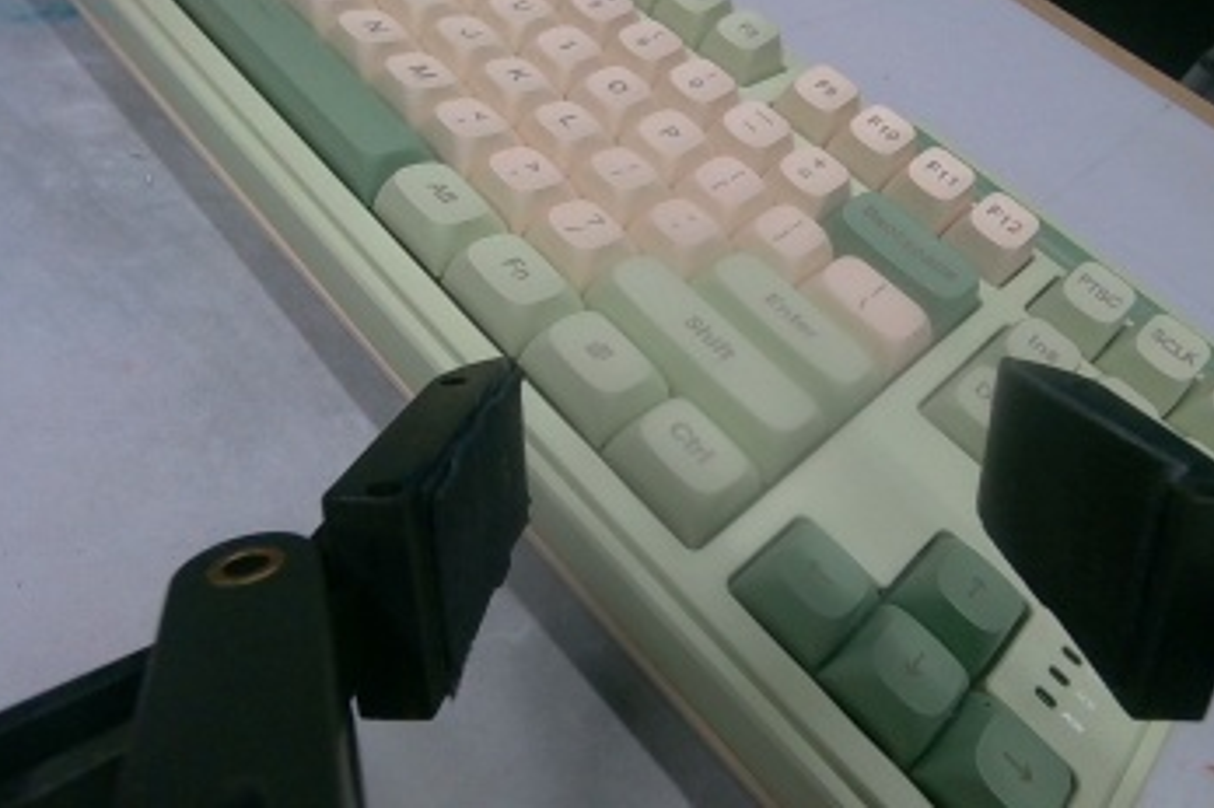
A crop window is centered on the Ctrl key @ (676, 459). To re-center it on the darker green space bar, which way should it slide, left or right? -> left
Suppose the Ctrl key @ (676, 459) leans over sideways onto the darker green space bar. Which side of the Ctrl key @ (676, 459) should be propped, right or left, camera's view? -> left
